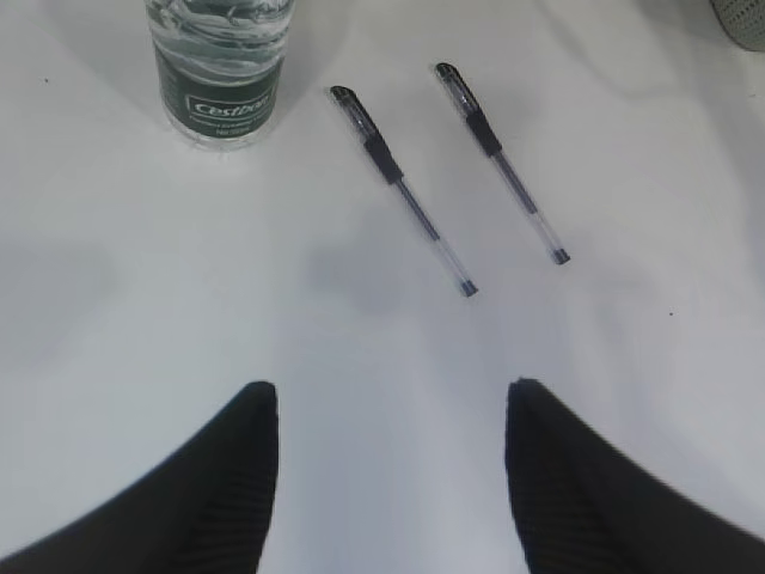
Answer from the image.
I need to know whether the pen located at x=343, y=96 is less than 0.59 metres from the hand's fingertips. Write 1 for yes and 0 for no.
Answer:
1
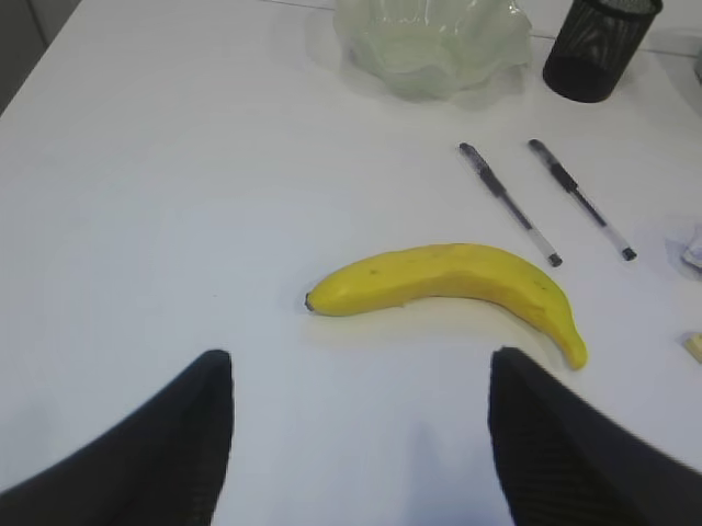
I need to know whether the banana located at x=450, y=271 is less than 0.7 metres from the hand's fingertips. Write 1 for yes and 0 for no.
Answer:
1
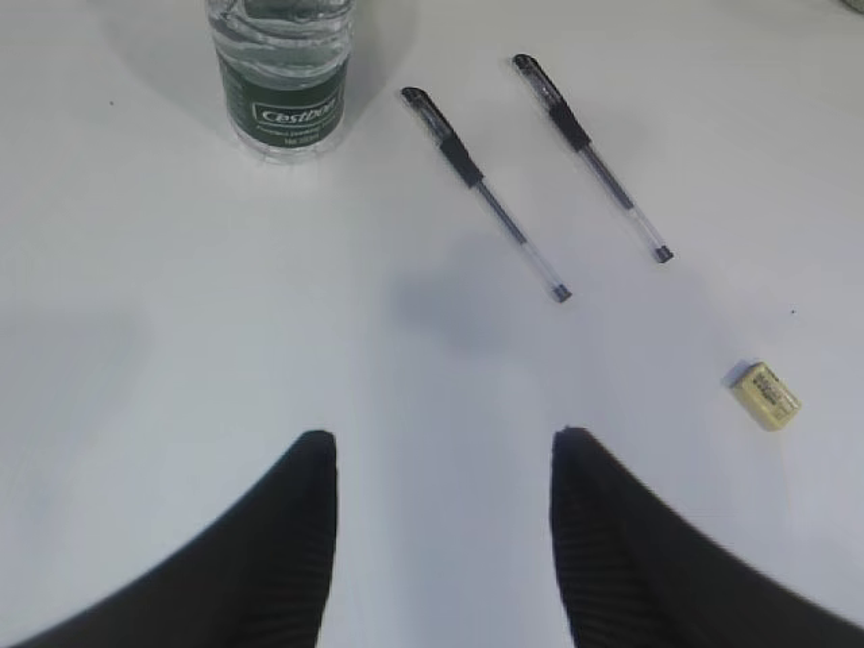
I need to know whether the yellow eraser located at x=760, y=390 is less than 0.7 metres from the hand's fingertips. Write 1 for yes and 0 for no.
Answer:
1
